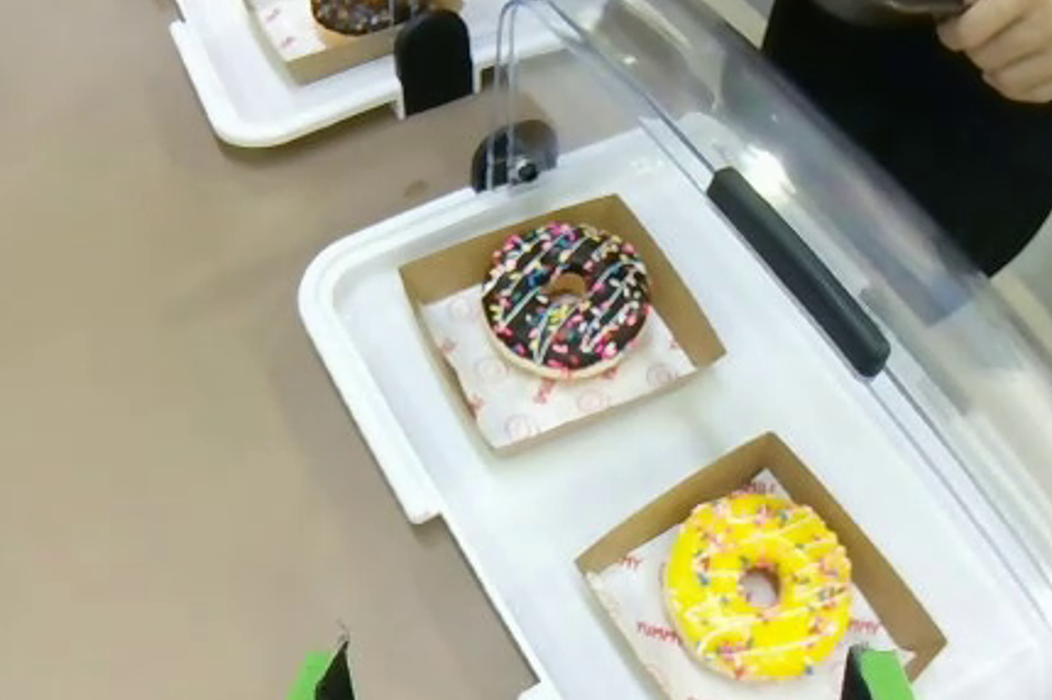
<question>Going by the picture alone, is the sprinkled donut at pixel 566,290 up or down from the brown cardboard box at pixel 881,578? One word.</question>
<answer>up</answer>
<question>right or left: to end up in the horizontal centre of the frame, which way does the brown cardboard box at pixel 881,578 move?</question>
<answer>left</answer>
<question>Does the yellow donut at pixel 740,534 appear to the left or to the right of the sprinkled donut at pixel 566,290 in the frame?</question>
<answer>right</answer>
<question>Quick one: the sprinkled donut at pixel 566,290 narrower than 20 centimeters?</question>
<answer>yes</answer>
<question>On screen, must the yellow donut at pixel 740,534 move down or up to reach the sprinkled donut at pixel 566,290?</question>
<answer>up</answer>
